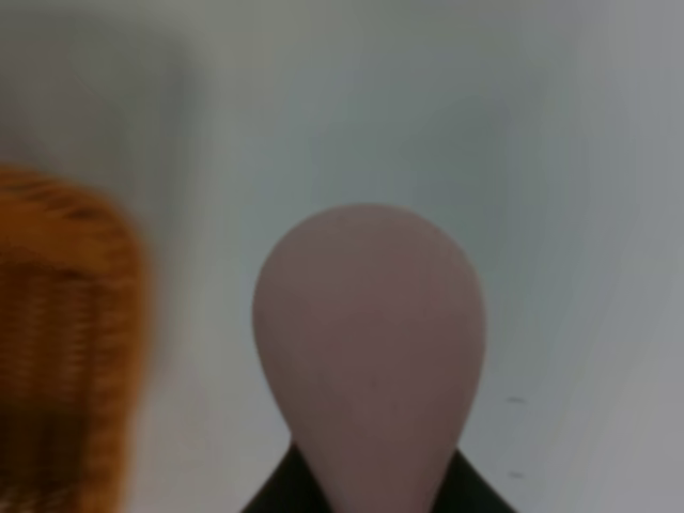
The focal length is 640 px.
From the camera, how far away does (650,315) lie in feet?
1.095

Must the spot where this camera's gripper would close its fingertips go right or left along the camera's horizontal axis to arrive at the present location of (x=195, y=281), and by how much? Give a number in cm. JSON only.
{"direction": "left", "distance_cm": 8.1}

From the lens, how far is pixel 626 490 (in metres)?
0.107

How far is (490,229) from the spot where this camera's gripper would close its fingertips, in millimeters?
232

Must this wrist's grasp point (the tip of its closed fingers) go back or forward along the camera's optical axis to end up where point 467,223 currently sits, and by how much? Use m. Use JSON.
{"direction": "forward", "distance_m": 0.215}

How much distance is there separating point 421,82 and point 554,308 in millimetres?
135

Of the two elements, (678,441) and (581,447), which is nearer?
(678,441)

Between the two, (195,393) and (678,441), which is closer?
(678,441)

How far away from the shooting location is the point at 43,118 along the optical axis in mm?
337

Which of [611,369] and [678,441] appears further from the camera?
[611,369]

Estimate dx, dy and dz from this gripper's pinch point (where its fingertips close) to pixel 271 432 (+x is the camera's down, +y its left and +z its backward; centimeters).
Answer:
(6.0, 4.0, -22.0)

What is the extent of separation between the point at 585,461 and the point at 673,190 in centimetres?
14.6

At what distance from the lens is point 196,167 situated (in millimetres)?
337

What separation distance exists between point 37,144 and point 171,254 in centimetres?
8.9

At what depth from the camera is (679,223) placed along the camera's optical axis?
13.07 inches

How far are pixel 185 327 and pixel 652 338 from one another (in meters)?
0.242

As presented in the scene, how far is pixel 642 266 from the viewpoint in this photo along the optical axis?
1.093 ft

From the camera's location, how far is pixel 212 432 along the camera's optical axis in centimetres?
34.0

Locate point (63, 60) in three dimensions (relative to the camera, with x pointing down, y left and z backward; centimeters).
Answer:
(-10.3, 14.2, -33.6)

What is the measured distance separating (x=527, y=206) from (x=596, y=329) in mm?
73

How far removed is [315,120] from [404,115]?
0.151 feet

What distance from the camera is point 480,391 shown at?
1.106 feet

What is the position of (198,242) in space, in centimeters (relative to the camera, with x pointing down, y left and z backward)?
(-1.0, 7.4, -33.8)

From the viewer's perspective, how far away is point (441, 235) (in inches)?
13.31

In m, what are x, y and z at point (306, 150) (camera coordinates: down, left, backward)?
(-0.058, 0.017, -0.335)
